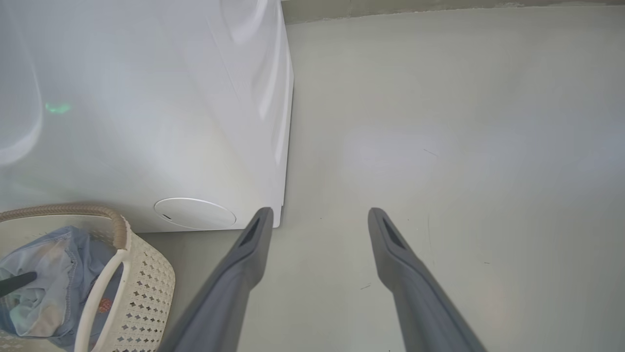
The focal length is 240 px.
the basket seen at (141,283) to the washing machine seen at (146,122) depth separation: 3.2 in
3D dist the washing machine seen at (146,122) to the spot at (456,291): 15.0 in
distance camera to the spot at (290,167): 17.5 in
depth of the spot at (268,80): 13.2 in
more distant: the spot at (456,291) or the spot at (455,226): the spot at (455,226)
